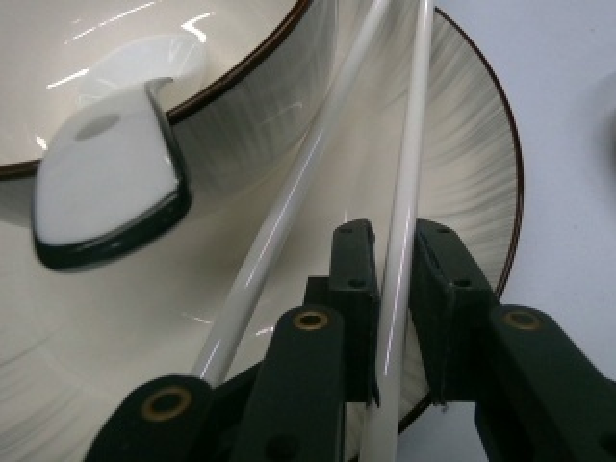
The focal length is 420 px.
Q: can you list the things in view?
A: a bowl, a plate, a spoon, two white sticks, and a black gripper
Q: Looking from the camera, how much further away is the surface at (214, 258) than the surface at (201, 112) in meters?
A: Around 0.060m deeper.
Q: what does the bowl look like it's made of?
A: it looks like glazed ceramic.
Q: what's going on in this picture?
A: a black gripper is around one of two white sticks resting over a plate, with a bowl and a spoon to the left.
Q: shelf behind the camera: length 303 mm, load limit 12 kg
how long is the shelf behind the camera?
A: the shelf is 303 mm long.
